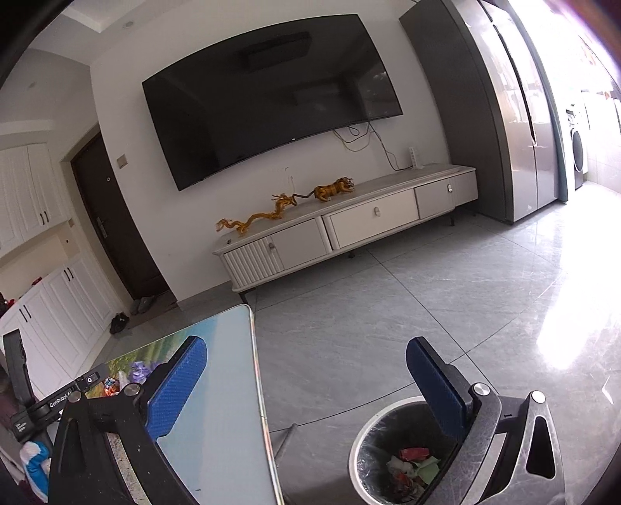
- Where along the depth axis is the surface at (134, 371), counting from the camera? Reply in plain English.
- The camera is separated from the surface at (134, 371) by 363 mm.
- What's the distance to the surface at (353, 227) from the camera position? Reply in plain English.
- From the lens, the surface at (353, 227) is about 1343 mm away.
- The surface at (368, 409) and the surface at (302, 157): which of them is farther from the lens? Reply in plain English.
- Checking the surface at (368, 409) against the surface at (302, 157), the farther from the camera turns out to be the surface at (302, 157).
